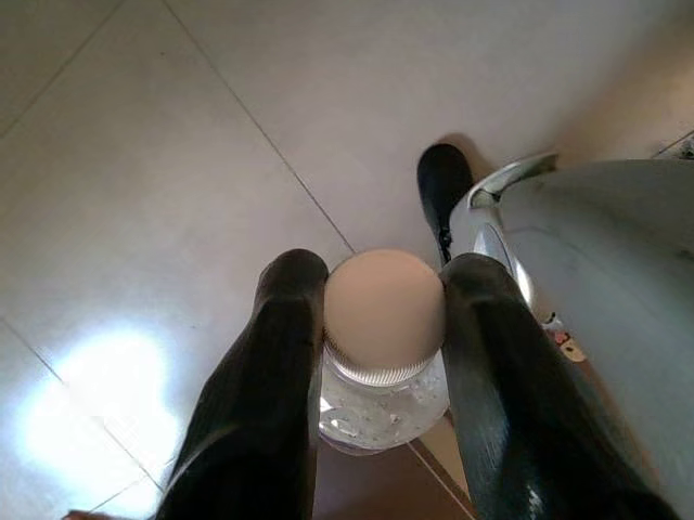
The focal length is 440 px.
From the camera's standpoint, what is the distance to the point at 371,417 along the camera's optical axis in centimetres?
10.7

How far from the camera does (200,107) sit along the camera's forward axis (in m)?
0.594

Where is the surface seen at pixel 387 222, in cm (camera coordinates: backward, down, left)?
(-63.8, -5.1, -5.2)

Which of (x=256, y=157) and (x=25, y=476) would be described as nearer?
(x=256, y=157)

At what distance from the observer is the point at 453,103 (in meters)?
0.587

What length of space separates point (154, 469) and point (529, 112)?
81.4 cm

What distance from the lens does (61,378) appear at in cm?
72.8

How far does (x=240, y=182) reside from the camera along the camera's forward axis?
0.620 metres

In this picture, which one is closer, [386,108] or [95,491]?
[386,108]

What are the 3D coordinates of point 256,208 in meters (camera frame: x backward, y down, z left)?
(-0.627, -0.070, 0.134)

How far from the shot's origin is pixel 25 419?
76.2 centimetres

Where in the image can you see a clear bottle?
(382, 379)

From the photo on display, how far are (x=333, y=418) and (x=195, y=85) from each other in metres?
0.585

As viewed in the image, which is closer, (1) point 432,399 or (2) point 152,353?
(1) point 432,399

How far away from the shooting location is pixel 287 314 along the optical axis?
74 millimetres

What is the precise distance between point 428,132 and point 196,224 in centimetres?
35.3

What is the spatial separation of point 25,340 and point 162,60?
0.507 m

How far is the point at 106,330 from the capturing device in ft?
2.281
